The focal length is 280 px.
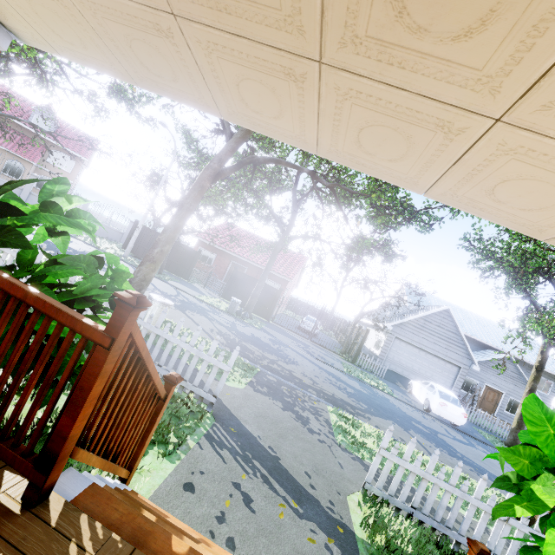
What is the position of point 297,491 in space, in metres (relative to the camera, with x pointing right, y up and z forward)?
(0.28, -2.91, 3.78)

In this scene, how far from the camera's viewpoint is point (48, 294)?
2395 mm

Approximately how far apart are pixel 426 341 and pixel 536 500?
20.9m

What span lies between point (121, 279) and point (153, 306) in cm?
390

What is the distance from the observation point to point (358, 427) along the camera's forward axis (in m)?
7.74

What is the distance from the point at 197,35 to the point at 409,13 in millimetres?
1356

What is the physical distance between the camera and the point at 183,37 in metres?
1.90

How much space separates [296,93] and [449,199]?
4.85 feet

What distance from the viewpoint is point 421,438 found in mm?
9719

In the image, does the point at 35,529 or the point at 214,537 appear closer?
the point at 35,529

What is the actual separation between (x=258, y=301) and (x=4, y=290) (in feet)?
62.6

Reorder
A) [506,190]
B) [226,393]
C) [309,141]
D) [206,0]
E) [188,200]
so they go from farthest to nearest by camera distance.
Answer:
[188,200] → [226,393] → [309,141] → [506,190] → [206,0]

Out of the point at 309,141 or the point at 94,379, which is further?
the point at 309,141

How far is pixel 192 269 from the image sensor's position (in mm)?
21359

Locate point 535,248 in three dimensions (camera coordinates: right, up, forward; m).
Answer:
(10.41, 1.17, 11.20)

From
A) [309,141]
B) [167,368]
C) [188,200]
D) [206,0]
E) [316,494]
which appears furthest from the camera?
[188,200]

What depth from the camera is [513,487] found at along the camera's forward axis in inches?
87.3

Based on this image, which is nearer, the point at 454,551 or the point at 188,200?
the point at 454,551

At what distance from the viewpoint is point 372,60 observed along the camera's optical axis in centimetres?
143

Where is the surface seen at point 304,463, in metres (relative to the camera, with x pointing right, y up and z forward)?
(0.45, -3.08, 4.59)

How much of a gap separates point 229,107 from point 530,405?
11.9 ft

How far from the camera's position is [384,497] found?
4328 mm

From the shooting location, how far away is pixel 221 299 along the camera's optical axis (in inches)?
806
